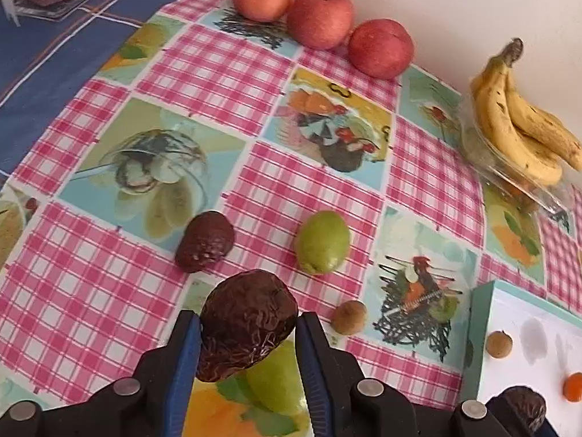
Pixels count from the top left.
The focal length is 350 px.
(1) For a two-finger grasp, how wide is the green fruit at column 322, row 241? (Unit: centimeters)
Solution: I'd estimate 4.3 cm.
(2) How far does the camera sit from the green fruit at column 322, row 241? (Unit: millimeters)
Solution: About 232 mm.
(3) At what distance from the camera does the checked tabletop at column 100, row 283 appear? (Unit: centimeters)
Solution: 22.4 cm.
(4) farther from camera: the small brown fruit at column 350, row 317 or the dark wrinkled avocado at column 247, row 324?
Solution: The small brown fruit is farther.
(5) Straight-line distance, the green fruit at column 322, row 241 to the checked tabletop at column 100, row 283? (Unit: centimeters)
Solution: roughly 15.3 cm
